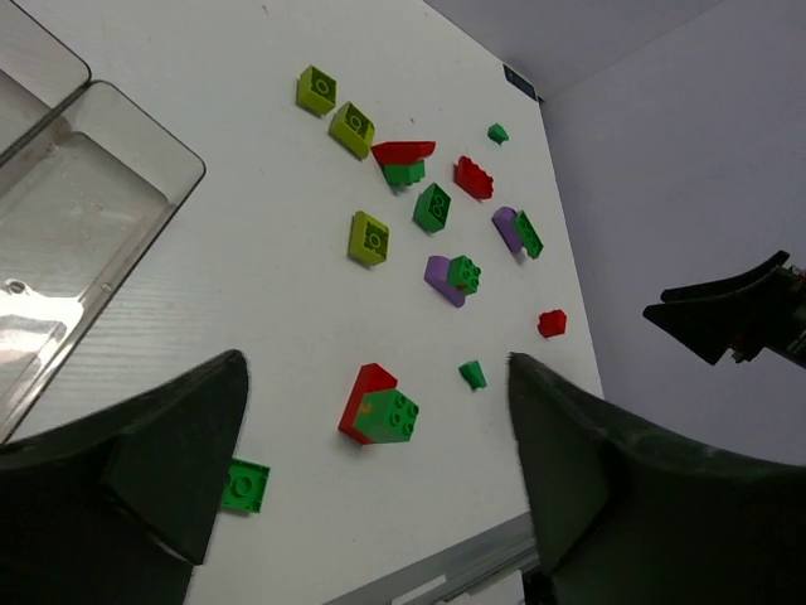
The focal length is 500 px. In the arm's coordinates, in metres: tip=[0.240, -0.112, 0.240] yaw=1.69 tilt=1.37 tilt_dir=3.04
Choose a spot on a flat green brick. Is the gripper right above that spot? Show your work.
Flat green brick: at (248, 485)
Going straight down, the gripper lands at: (114, 435)
Error right in the image ≈ 0.092 m
Error up in the image ≈ -0.025 m
Image right, in the arm's axes = (cos(yaw), sin(yaw)) = (cos(1.69), sin(1.69)) = (-0.119, 0.993)
Image up, in the arm's axes = (-sin(yaw), cos(yaw)) = (-0.993, -0.119)
Move = error right * image right + error up * image up = 0.092 * (-0.119, 0.993) + (-0.025) * (-0.993, -0.119) = (0.014, 0.094) m
Target = tip + move = (0.240, -0.112) + (0.014, 0.094) = (0.254, -0.018) m
Length of the move = sqrt(0.014^2 + 0.094^2) = 0.095 m
Lined up (within 0.02 m)? 0.095 >= 0.02, so no
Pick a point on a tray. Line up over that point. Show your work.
Tray: at (115, 164)
Going straight down, the gripper lands at: (114, 435)
Error right in the image ≈ -0.038 m
Error up in the image ≈ 0.179 m
Image right, in the arm's axes = (cos(yaw), sin(yaw)) = (cos(1.69), sin(1.69)) = (-0.119, 0.993)
Image up, in the arm's axes = (-sin(yaw), cos(yaw)) = (-0.993, -0.119)
Move = error right * image right + error up * image up = -0.038 * (-0.119, 0.993) + 0.179 * (-0.993, -0.119) = (-0.173, -0.059) m
Target = tip + move = (0.240, -0.112) + (-0.173, -0.059) = (0.067, -0.171) m
Length of the move = sqrt((-0.173)^2 + (-0.059)^2) = 0.183 m
Lined up before moving (within 0.02 m)? 0.183 >= 0.02, so no
